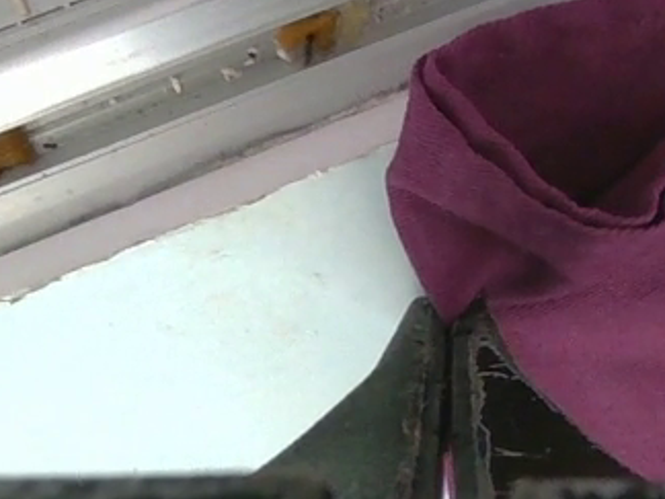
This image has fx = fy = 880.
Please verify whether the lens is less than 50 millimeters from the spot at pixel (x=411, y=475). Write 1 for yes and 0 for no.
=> 0
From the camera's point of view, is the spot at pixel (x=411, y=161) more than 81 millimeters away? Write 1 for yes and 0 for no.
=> 1
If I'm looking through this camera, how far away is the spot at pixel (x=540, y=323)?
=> 150 millimeters
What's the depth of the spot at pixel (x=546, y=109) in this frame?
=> 144 millimeters
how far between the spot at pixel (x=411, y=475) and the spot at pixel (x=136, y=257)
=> 74 millimeters
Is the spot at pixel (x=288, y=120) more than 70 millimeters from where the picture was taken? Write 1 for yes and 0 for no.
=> 1
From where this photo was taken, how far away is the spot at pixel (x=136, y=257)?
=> 139 millimeters
